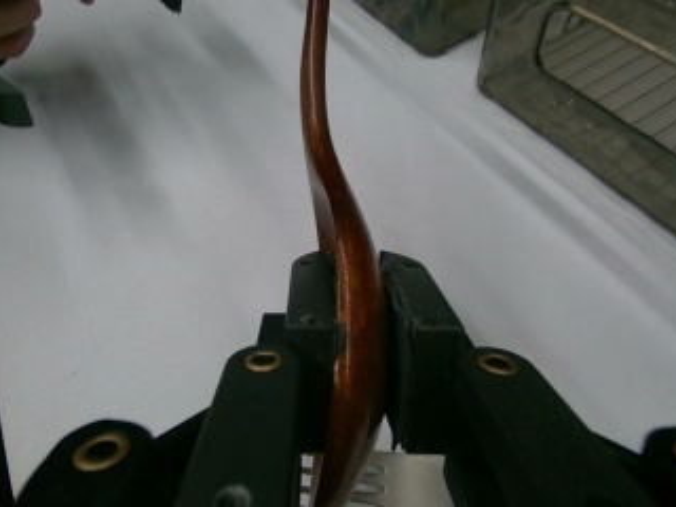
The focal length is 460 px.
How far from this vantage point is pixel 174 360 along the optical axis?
0.181m

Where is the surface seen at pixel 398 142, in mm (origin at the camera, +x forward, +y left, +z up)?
(232, -30, 55)

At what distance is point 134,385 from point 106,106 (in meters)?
0.179

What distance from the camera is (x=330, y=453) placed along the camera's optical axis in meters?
0.075

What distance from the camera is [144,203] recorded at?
22.6cm

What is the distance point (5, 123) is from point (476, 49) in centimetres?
23.6

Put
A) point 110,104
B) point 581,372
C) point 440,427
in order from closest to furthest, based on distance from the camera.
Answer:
point 440,427
point 581,372
point 110,104

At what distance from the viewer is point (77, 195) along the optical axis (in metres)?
0.234

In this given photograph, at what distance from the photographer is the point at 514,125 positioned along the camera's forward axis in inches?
9.08

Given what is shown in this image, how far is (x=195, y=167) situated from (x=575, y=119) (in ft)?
0.589

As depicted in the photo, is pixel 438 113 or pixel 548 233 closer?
pixel 548 233

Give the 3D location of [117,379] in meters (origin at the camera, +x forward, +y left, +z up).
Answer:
(0.179, 0.089, -0.051)

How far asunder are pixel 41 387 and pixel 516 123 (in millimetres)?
246

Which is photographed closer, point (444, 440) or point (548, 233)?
point (444, 440)

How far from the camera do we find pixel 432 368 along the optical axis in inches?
2.84

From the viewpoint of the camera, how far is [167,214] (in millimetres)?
222

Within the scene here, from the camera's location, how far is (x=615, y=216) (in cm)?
19.9

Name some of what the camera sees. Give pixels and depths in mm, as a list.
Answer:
- brown wooden spoon [339, 212]: 93 mm
